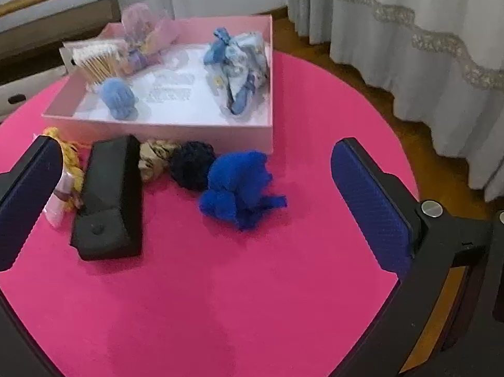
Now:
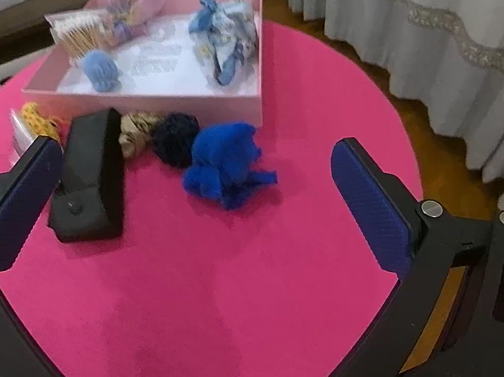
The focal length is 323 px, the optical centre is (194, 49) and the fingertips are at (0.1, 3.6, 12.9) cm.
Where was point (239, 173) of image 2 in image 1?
[252, 198]
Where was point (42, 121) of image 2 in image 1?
[63, 146]
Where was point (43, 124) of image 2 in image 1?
[64, 149]
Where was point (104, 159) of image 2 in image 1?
[124, 183]
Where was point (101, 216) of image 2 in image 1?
[122, 236]
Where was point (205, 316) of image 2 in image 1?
[218, 327]
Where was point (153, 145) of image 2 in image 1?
[170, 170]
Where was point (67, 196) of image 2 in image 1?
[89, 216]
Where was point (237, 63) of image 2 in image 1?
[249, 93]
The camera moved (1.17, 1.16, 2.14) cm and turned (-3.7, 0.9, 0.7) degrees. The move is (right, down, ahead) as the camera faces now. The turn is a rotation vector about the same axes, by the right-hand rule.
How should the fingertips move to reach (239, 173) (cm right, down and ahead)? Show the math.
Same point in image 1: (252, 198)
Lens distortion: too large to triangulate
Depth ~ 24.4 cm
Right of the camera ~ 3.6 cm
Down from the camera ~ 10.0 cm
Offset = (right, down, depth) - fingertips = (3.6, 10.0, 24.4) - (0.1, 3.6, 12.9) = (3.5, 6.4, 11.5) cm
If I closed now, would that point be between the fingertips? no
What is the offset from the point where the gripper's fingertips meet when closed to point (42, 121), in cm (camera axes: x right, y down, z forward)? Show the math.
Same point in image 1: (63, 146)
Lens distortion: too large to triangulate
Depth ~ 31.2 cm
Right of the camera ~ -16.3 cm
Down from the camera ~ 7.7 cm
Offset = (right, down, depth) - fingertips = (-16.3, 7.7, 31.2) - (0.1, 3.6, 12.9) = (-16.4, 4.1, 18.3) cm
If I closed now, would that point be between the fingertips? no
